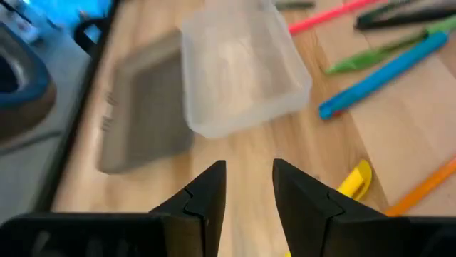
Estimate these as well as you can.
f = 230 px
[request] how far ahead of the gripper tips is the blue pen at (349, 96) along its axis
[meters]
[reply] Still 0.121m.
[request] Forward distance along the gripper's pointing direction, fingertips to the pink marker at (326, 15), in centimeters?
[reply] About 22.6cm.
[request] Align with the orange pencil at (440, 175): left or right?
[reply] The answer is right.
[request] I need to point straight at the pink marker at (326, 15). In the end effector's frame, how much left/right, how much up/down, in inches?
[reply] Move the gripper 4.4in right and 3.7in up.
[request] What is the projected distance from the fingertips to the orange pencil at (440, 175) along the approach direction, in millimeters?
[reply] Approx. 53mm.
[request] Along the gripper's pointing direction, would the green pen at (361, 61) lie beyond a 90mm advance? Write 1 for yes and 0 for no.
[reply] 1
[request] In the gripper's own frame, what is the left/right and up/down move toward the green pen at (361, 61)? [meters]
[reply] Move the gripper 0.126m right and 0.043m up.
